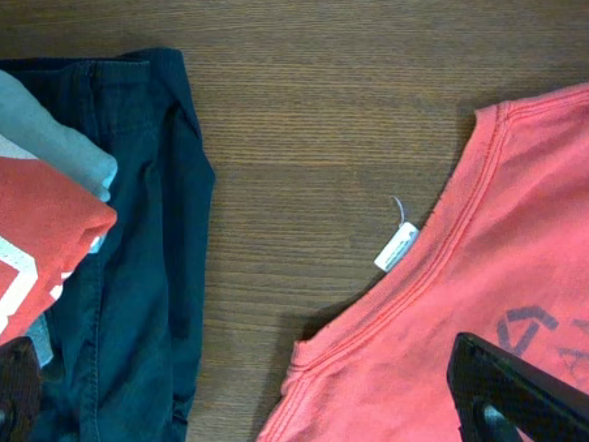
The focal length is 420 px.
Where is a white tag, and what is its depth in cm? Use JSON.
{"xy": [395, 250], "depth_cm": 26.1}
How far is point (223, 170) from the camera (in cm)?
27.5
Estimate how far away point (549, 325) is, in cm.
24.7
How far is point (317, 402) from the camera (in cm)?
25.6
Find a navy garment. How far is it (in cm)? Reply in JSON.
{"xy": [125, 313], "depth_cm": 23.2}
